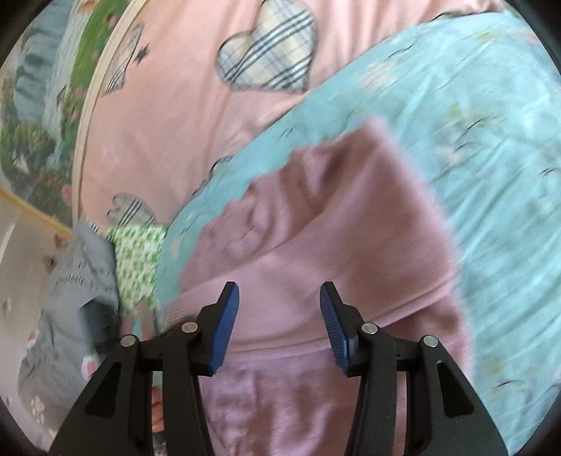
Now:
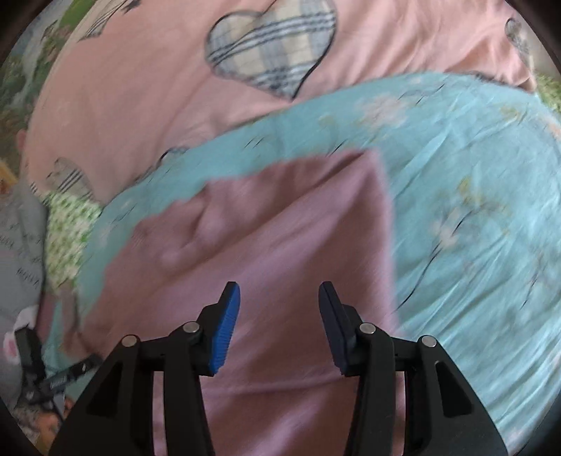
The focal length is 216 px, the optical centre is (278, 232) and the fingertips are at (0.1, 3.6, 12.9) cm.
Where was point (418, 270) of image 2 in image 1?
[435, 186]
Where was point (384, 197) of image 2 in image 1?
[395, 146]
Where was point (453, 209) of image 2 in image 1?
[450, 132]
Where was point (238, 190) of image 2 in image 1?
[281, 177]
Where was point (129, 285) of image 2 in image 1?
[204, 278]
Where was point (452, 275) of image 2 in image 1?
[466, 184]
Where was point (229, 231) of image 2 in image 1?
[281, 214]
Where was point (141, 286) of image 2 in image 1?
[215, 276]
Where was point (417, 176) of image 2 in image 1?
[413, 117]
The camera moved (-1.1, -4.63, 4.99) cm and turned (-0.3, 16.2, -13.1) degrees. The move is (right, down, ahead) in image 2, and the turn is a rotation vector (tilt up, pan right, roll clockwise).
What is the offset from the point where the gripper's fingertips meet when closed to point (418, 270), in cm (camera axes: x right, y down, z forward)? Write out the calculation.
Same point in image 1: (435, 186)
Lens distortion: too large to triangulate
Depth ≈ 15.3 cm
Right of the camera ≈ 11.8 cm
Down from the camera ≈ 3.2 cm
Offset = (right, down, depth) - fingertips = (11.8, 3.2, 15.3) - (0.1, 3.6, 12.9) = (11.7, -0.4, 2.4) cm
Is that point where the fingertips would close? no
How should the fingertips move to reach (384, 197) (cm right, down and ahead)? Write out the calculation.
Same point in image 1: (395, 146)
Lens distortion: too large to triangulate
Depth ≈ 17.5 cm
Right of the camera ≈ 9.5 cm
Down from the camera ≈ -3.1 cm
Offset = (right, down, depth) - fingertips = (9.5, -3.1, 17.5) - (0.1, 3.6, 12.9) = (9.4, -6.7, 4.6) cm
Is that point where the fingertips would close? no
